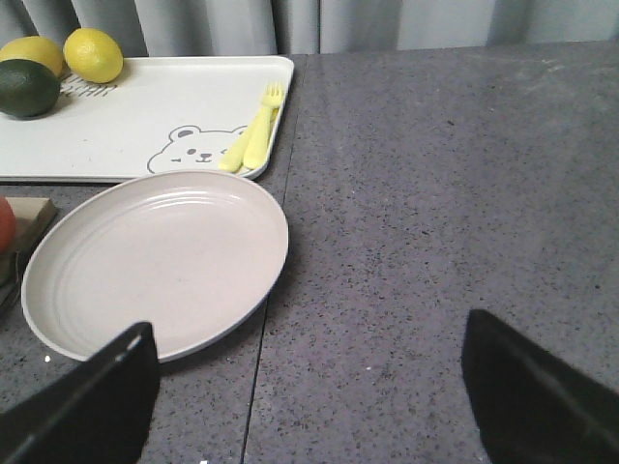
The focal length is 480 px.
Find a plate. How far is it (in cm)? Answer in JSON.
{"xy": [179, 250], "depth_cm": 39.9}
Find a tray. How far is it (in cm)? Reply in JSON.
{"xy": [119, 130], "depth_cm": 54.8}
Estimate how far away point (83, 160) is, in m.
0.51
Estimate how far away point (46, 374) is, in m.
0.33
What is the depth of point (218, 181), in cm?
43.7
